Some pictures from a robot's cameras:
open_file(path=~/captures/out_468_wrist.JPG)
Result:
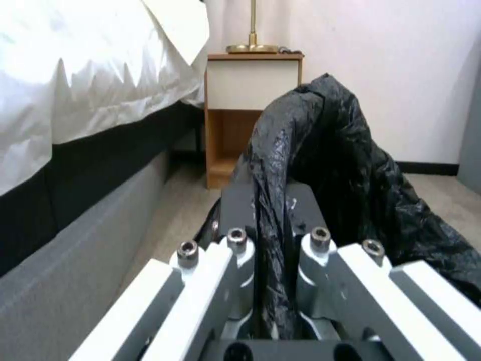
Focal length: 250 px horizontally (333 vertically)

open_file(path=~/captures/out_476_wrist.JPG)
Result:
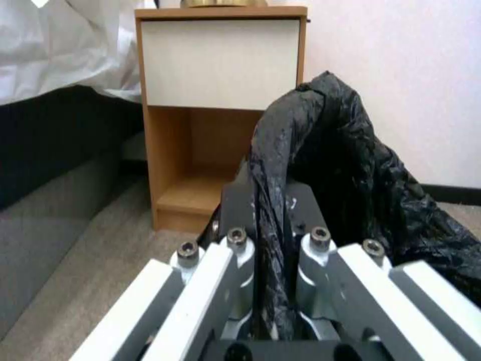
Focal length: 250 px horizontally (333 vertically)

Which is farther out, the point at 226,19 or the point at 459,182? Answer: point at 459,182
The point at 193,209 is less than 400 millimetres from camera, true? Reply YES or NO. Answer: NO
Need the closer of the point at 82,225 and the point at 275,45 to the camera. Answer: point at 275,45
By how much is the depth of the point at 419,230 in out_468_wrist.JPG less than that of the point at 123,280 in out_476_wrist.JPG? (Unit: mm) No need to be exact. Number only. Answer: 341
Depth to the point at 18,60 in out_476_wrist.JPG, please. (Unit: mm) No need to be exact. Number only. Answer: 340
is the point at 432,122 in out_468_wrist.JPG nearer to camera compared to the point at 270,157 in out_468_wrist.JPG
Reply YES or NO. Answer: NO
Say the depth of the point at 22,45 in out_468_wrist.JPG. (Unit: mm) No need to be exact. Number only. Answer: 307
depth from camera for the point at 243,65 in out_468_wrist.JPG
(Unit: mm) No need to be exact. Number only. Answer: 951
